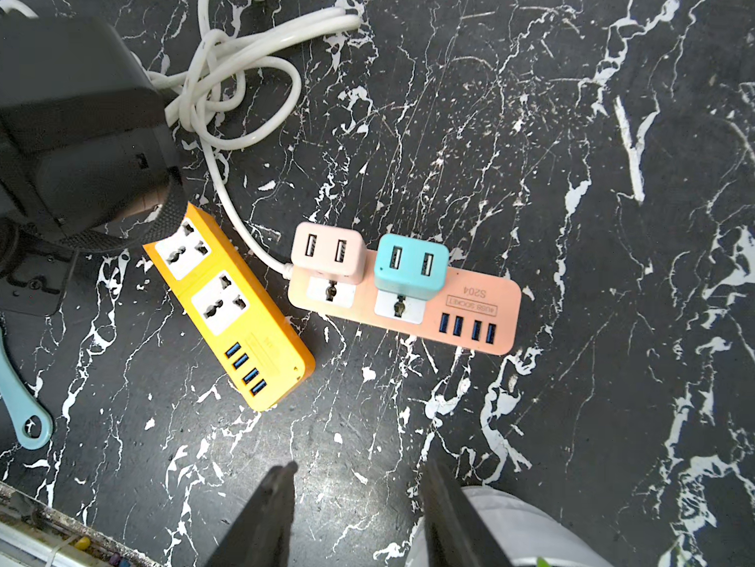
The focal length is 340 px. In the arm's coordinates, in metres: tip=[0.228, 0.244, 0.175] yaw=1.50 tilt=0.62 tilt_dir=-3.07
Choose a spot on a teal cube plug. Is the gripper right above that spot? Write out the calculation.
Teal cube plug: at (411, 263)
Where the gripper would land: (383, 394)
Gap right in the picture ≈ 0.019 m
Gap up in the picture ≈ 0.078 m
Picture right, in the arm's axes = (cos(yaw), sin(yaw)) = (cos(1.50), sin(1.50)) = (0.071, 0.997)
Picture up, in the arm's axes = (-sin(yaw), cos(yaw)) = (-0.997, 0.071)
Move = gap right × picture right + gap up × picture up = 0.019 × (0.071, 0.997) + 0.078 × (-0.997, 0.071) = (-0.076, 0.024) m
Target = tip + move = (0.228, 0.244) + (-0.076, 0.024) = (0.152, 0.268) m
Distance to move = √((-0.076)² + 0.024²) = 0.080 m
Lined up (within 0.02 m)? 0.080 ≥ 0.02, so no
